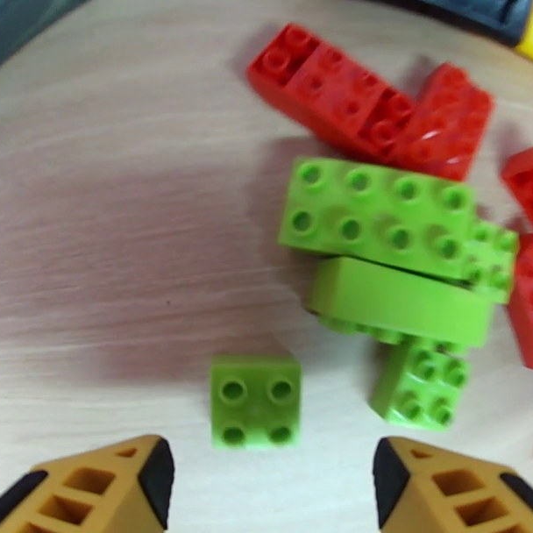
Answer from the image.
> Which side of the fingers is the small square green lego on, and how far over?
left: 0.6 cm
> How far past the fingertips, in the pointing direction, is the small square green lego?
A: 1.3 cm
B: 2.7 cm
C: 5.6 cm
D: 11.6 cm
B
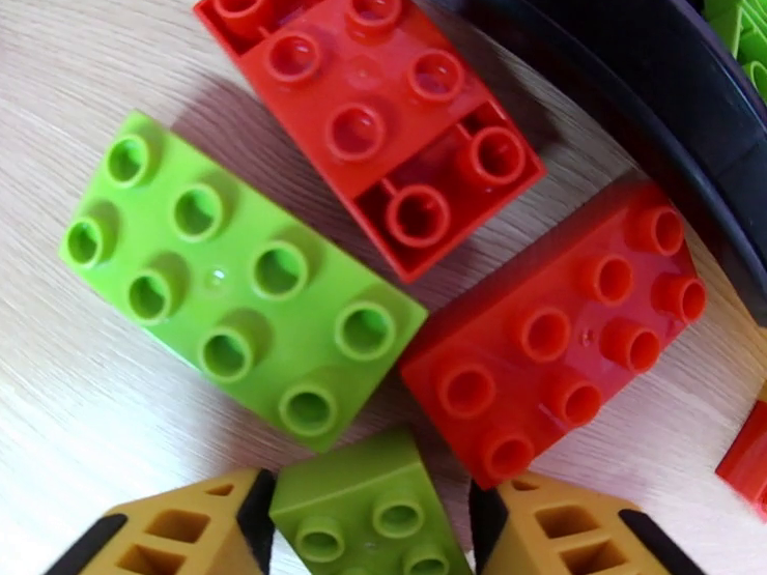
> Which side of the fingers is the black container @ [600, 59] on, and how far over?
A: right: 3.3 cm
B: left: 3.3 cm
A
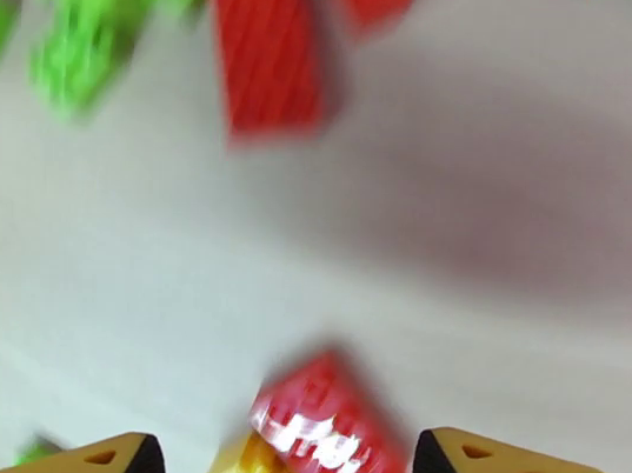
> Which side of the fingers is the red brick on, and how far over?
right: 1.6 cm
